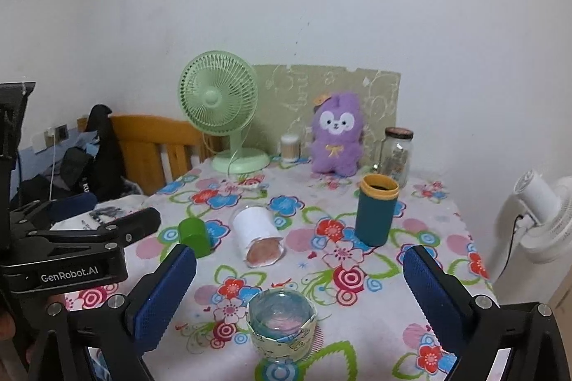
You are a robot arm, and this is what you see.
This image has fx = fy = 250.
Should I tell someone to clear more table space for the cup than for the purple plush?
No.
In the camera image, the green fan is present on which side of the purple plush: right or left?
Left.
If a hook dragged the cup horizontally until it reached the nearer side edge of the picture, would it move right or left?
Right.
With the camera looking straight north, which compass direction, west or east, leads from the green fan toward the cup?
East.
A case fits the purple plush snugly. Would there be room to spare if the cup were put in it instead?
Yes.
